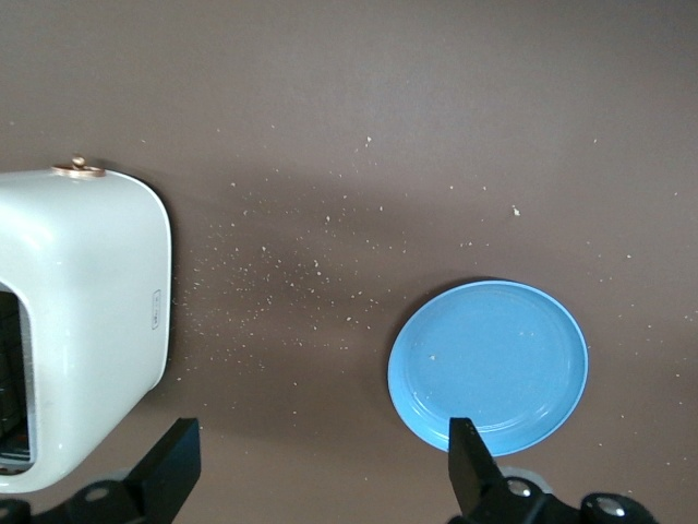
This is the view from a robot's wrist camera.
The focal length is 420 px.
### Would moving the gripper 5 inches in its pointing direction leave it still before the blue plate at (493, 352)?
Yep

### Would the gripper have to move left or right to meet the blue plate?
Right

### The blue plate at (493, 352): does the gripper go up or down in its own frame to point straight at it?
Down

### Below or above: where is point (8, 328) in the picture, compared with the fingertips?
Above

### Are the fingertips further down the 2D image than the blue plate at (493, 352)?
Yep

